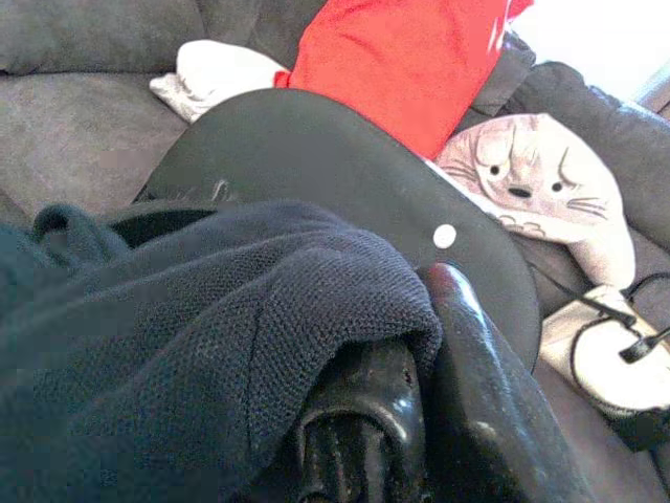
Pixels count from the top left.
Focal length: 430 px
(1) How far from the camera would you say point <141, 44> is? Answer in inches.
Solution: about 33.8 inches
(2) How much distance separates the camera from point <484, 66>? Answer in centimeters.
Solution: about 89.5 centimeters
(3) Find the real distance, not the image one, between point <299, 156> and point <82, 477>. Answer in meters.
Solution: about 0.387 meters
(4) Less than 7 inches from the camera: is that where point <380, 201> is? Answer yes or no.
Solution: no
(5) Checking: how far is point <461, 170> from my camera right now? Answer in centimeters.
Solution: about 87.7 centimeters
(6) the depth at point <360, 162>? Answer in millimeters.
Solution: about 431 millimeters
